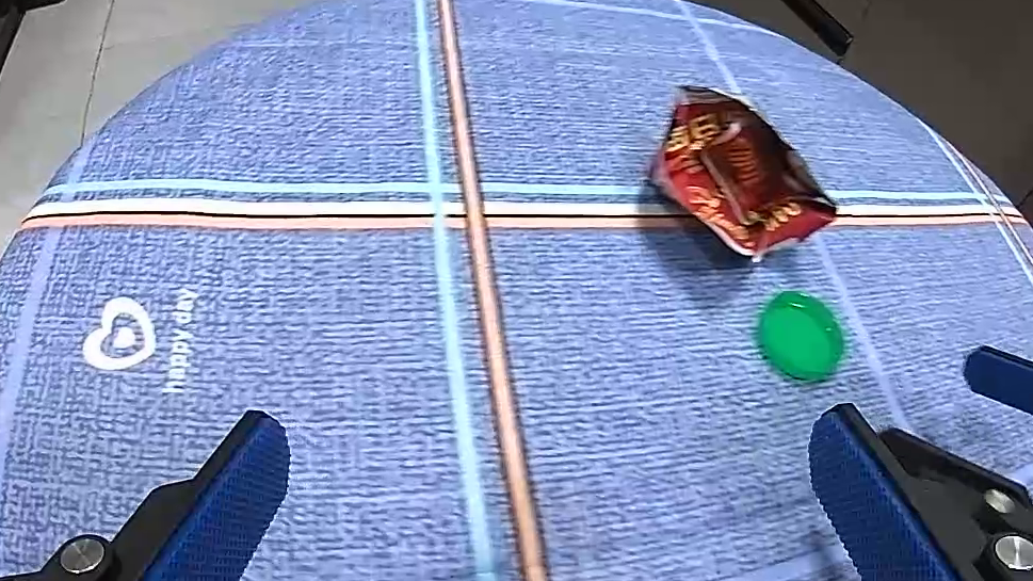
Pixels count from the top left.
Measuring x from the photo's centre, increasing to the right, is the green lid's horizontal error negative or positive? positive
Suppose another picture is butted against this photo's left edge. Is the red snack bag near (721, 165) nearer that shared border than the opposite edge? no
